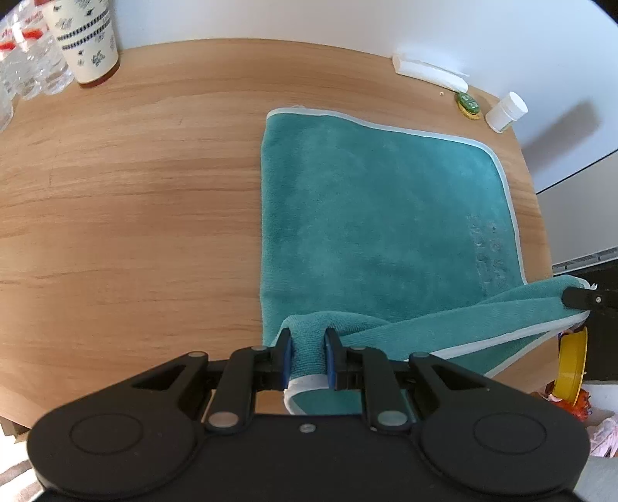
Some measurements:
Estimate the camera's range to the surface at (357, 261). In centimetres, please. Digits only.

25.6

Estimate the camera's range to the surface at (484, 72). In centimetres, please. Digits only.

33.8

Estimate the camera's range to the surface at (197, 389). In centimetres, please. Digits only.

7.8

Estimate the camera's range to the surface at (287, 237). In centimetres, please. Digits only.

25.1

Estimate the camera's range to the surface at (328, 154). In centimetres, please. Digits only.

27.7

